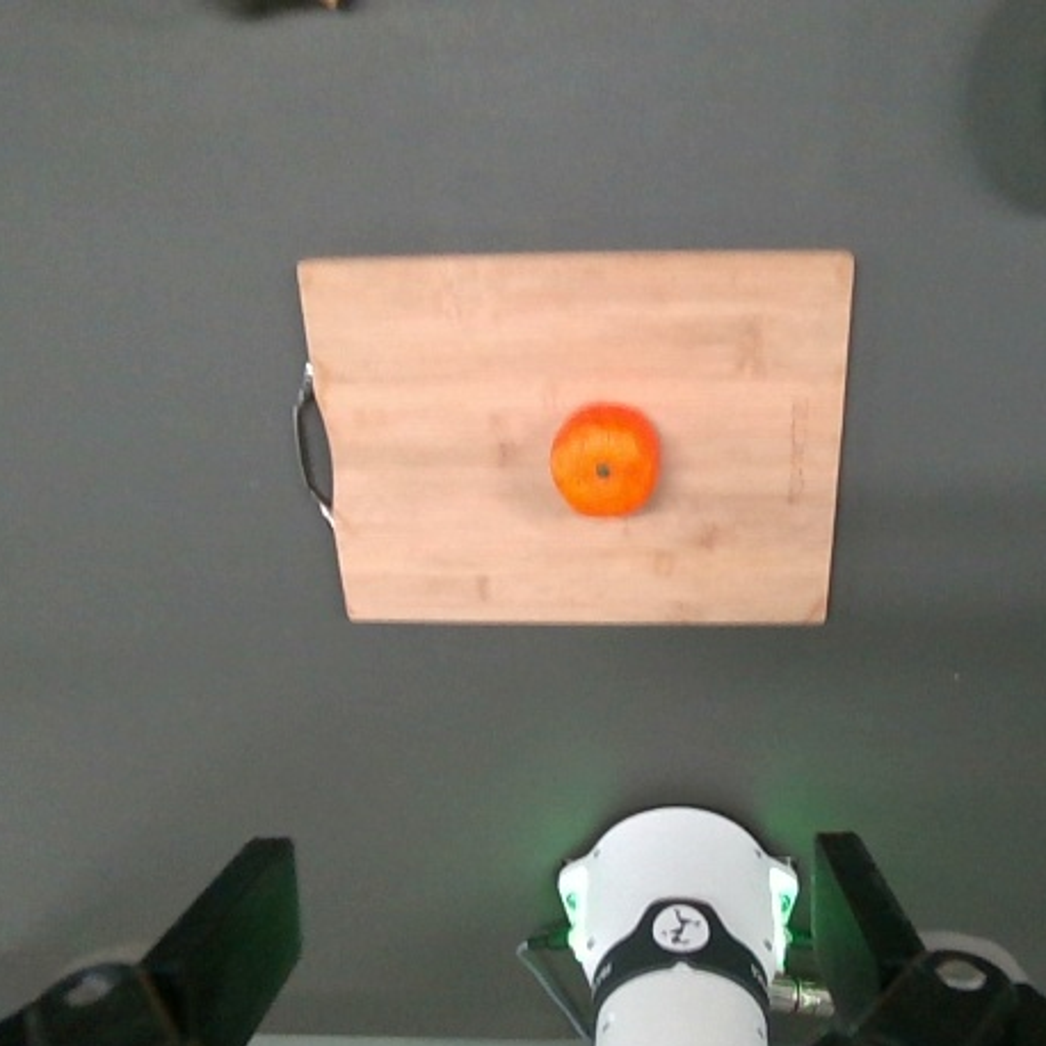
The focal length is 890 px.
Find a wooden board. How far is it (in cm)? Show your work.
Position in the image: (453, 364)
Edges: (330, 437), (839, 437)
Span in the image = 839 − 330 = 509 px
Actual span ≈ 32.3 cm
Depth = focal length × actual span / span in the image = 890 × 32.3 / 509 = 56.5 cm
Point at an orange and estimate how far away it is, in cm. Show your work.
Position in the image: (604, 446)
Edges: (605, 403), (605, 515)
Span in the image = 515 − 403 = 112 px
Actual span ≈ 6.9 cm
Depth = focal length × actual span / span in the image = 890 × 6.9 / 112 = 54.8 cm
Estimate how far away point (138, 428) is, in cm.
57.9
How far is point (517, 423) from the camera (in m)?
0.559
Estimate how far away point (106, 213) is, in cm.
53.1
